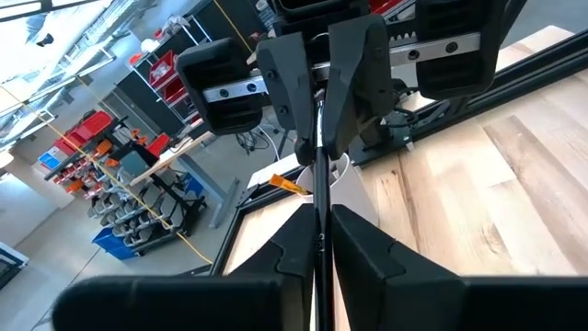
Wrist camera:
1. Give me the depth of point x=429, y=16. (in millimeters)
About 163 millimeters.
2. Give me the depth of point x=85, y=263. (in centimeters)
About 397.9 centimeters.
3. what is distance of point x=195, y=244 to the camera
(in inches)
About 107.5 inches.
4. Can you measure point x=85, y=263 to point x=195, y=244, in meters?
About 2.354 meters.
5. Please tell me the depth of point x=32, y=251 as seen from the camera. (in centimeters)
About 475.0 centimeters.
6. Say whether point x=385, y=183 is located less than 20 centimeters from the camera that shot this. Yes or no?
No.
